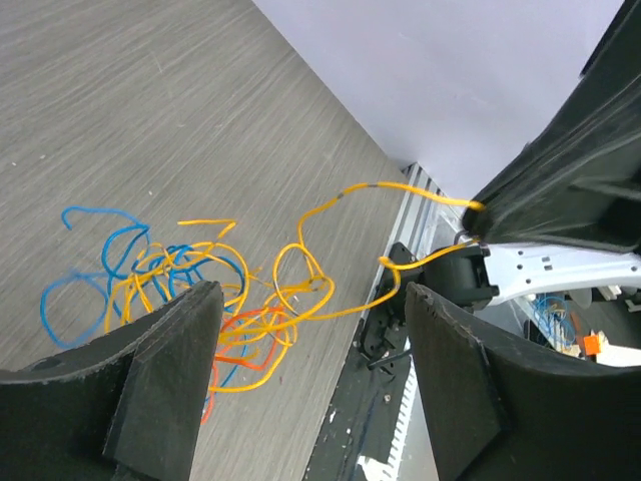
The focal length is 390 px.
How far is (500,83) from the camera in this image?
0.60 meters

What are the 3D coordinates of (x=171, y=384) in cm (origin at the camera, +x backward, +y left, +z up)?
(-9.7, 3.7, -3.5)

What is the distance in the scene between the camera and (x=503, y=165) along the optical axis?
0.70 metres

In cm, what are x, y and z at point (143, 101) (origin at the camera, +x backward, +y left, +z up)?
(-41.3, 18.8, 14.9)

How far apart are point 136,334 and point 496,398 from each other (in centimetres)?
7.8

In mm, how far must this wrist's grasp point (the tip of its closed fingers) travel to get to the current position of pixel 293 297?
313

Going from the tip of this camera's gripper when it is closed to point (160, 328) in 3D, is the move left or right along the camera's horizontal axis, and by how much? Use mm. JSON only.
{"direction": "left", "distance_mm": 36}

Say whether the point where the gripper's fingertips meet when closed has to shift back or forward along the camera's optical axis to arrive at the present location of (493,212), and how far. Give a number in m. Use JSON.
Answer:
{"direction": "back", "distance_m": 0.022}

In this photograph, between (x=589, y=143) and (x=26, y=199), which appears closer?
(x=589, y=143)

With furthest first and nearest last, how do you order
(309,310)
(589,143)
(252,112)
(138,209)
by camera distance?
(252,112), (309,310), (138,209), (589,143)

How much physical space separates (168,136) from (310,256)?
0.694 feet

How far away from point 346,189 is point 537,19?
1.128ft

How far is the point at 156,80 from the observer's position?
0.43m

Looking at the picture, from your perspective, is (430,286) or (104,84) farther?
(430,286)

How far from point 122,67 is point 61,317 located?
26.4cm

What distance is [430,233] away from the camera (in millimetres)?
697

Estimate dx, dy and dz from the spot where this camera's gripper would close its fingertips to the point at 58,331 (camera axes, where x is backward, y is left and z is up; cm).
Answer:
(-14.8, 19.8, -5.0)

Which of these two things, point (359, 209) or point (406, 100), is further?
point (406, 100)

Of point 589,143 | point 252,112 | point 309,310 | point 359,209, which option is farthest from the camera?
point 359,209

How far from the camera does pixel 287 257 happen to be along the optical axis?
0.47 meters

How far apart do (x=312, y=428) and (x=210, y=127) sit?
1.169 ft

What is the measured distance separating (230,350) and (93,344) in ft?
1.03

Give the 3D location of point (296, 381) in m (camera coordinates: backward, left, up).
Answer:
(-0.422, 0.026, -0.149)

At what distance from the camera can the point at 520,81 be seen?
0.59m

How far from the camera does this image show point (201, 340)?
12.2 cm

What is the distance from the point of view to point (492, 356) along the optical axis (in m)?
0.08

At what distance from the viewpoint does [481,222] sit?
0.428ft
